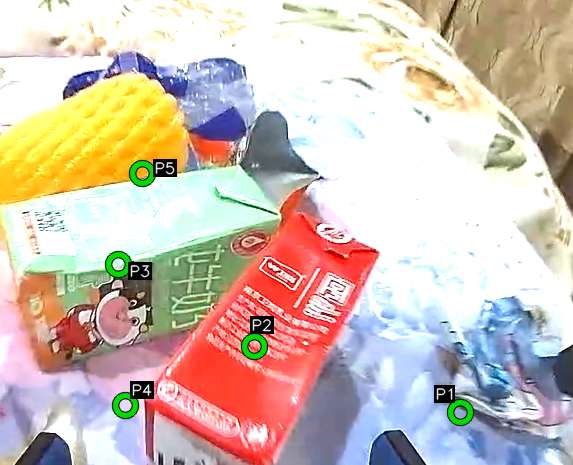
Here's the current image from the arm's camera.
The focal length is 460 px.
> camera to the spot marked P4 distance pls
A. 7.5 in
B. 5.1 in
B
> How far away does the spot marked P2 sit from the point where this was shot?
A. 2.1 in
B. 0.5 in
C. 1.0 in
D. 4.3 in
D
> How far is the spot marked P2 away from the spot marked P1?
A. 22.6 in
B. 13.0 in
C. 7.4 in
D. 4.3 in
D
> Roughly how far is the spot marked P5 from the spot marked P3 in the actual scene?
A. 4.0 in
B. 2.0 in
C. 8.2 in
B
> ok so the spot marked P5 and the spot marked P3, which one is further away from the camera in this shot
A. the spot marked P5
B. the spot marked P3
A
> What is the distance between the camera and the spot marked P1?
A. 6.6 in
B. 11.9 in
A
